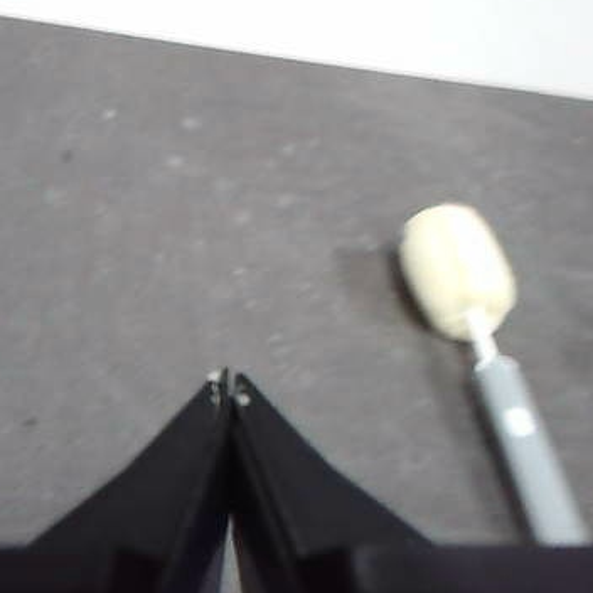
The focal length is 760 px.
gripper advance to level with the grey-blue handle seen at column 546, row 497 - 149 millimetres
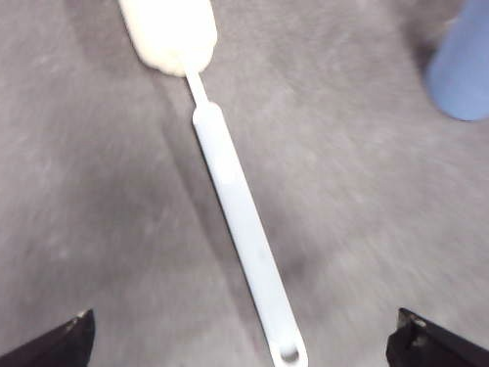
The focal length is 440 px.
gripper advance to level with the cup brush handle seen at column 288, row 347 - 101 millimetres
